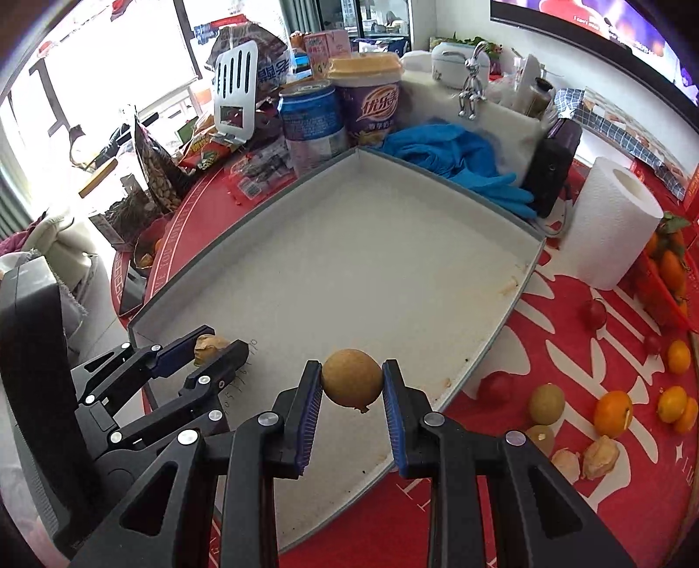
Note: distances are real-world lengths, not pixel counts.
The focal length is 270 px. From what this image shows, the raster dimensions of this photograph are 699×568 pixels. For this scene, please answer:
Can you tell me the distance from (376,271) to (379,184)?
0.374 feet

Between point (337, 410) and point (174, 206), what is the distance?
41.8 centimetres

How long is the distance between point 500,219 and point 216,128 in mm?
411

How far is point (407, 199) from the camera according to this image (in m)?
0.248

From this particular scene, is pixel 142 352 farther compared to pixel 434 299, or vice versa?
pixel 434 299

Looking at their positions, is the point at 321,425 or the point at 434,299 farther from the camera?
the point at 434,299

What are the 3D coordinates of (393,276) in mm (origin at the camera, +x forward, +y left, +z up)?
(203, -31, 17)

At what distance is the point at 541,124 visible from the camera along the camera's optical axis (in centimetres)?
17.0

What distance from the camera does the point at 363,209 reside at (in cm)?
24.6

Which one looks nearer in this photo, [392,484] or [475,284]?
[392,484]

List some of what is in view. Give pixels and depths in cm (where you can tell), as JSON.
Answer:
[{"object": "paper roll", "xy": [612, 227]}, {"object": "round brown fruit", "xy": [351, 382], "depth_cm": 10.4}]

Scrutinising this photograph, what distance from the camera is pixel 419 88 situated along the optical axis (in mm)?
218

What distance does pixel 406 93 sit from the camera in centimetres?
23.2

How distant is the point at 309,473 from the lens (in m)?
0.137

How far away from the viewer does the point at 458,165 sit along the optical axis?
0.734 ft

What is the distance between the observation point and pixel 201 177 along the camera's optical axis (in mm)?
351

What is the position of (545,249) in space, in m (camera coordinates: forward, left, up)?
(0.205, -0.182, 0.047)

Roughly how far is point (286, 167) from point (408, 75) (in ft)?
0.621
